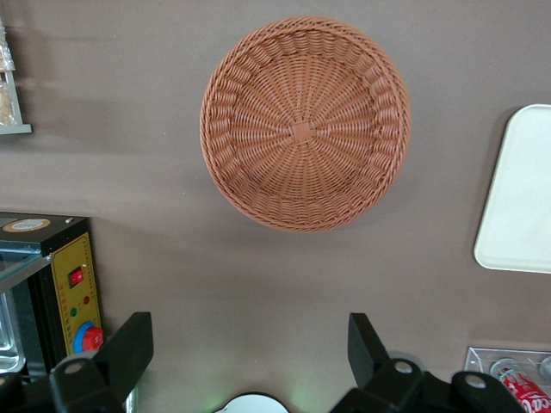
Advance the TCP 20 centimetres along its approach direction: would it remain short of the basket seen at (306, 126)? yep
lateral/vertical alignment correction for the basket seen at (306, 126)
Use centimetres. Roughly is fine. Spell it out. right six centimetres / up twelve centimetres
